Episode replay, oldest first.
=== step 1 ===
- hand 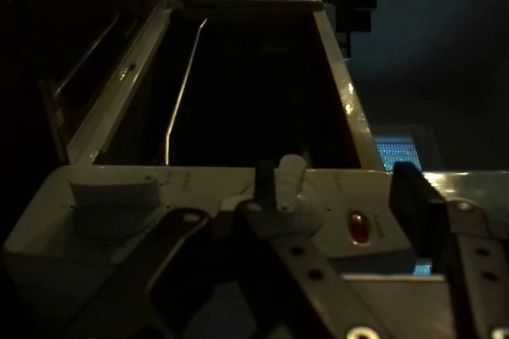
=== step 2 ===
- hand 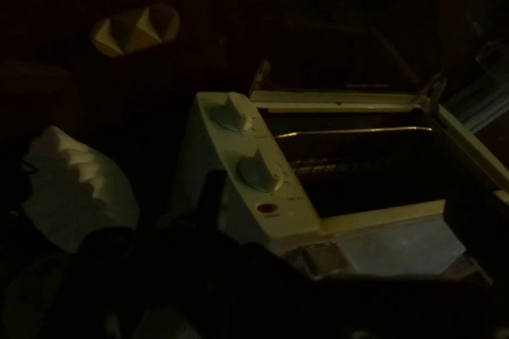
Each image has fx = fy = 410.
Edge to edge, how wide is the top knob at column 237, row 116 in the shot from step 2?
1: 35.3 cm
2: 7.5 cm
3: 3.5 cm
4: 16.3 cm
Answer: 3
